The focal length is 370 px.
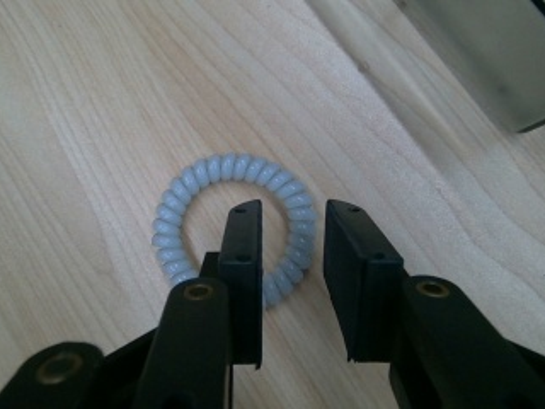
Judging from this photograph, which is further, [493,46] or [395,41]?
[395,41]

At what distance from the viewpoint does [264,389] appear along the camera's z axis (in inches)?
4.65

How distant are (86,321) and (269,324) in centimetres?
6.1

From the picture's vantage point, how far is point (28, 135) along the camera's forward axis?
128mm

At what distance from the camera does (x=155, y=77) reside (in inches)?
5.12

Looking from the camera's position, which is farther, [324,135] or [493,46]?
[324,135]

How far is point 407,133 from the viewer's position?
5.02 inches

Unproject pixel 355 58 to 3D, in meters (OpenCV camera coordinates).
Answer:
(0.029, -0.051, 0.131)

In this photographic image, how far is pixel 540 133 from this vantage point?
0.418 ft

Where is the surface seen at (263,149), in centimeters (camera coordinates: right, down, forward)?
(-0.3, -1.9, 12.7)

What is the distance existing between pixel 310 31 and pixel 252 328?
0.348ft

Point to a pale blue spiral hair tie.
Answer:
[196, 181]

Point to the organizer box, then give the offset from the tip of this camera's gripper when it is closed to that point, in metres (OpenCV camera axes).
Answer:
(499, 58), offset (0.058, -0.050, -0.007)

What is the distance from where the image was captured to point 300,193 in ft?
0.373

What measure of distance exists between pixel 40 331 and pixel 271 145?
0.327 feet

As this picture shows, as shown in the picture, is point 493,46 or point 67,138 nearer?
point 493,46

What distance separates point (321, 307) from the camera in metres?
0.121

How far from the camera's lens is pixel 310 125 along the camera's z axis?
128 millimetres

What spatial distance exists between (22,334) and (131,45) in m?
0.107
